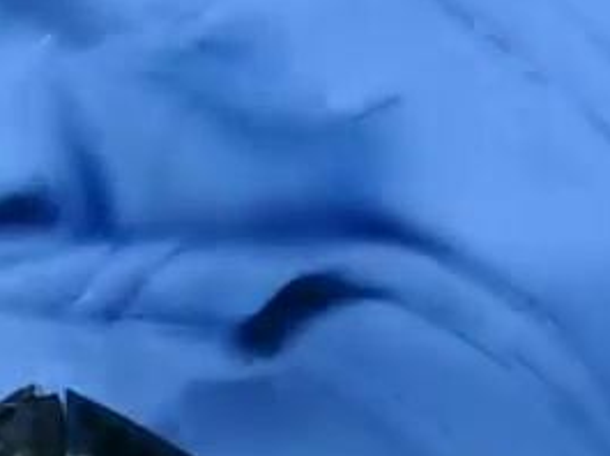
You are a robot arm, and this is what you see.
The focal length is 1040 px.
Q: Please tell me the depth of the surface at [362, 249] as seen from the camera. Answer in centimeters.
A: 14.3 centimetres
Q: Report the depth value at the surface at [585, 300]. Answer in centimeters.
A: 14.9 centimetres
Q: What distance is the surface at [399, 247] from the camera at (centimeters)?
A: 14.4 centimetres
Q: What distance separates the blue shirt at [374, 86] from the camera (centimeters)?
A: 13.9 centimetres
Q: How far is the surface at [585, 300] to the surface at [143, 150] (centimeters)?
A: 6.3 centimetres
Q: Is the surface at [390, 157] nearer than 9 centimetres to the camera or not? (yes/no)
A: no
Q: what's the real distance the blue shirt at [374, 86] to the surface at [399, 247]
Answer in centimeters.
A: 2.2 centimetres
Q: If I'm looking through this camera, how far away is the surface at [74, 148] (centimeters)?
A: 13.6 centimetres
